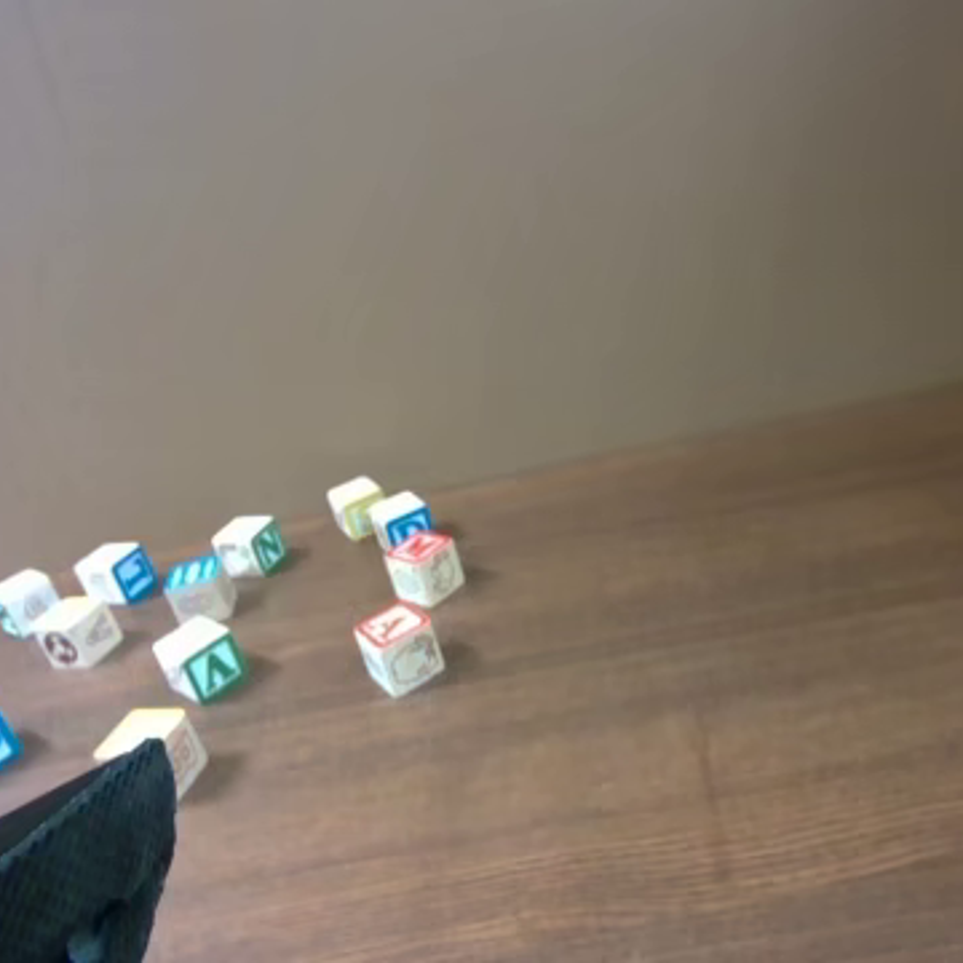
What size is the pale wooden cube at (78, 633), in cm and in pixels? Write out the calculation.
Physical size ≈ 3.9 cm
Endpoints: (57, 606), (97, 659)
Size in the image = √((97 − 57)² + (659 − 606)²) = 66 px
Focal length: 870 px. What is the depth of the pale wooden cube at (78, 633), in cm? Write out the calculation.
Depth = focal length × physical size ÷ size in the image = 870 × 3.9 ÷ 66 = 51.4 cm
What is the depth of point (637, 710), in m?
0.389
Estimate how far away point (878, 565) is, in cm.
45.7
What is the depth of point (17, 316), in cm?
56.1
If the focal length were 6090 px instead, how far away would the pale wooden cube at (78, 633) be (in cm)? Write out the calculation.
Depth = focal length × physical size ÷ size in the image = 6090 × 3.9 ÷ 66 = 359.9 cm
